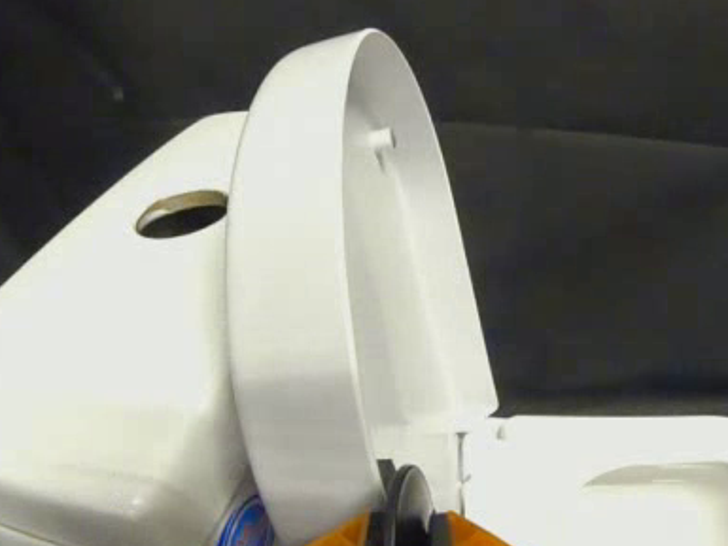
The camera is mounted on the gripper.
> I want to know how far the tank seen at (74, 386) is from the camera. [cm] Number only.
19.4
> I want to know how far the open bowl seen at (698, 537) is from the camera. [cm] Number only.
54.4
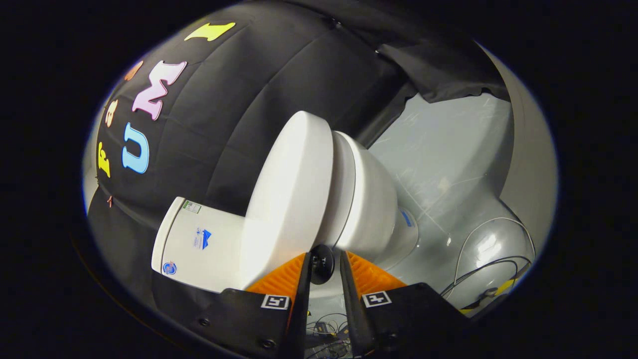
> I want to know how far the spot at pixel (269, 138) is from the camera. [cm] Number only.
74.2
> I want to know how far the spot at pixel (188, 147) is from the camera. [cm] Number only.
59.6
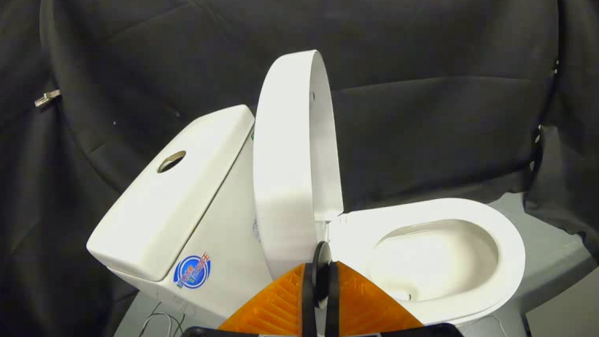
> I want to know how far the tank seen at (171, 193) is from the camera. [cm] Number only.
25.7
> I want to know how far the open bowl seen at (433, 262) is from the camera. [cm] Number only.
55.4
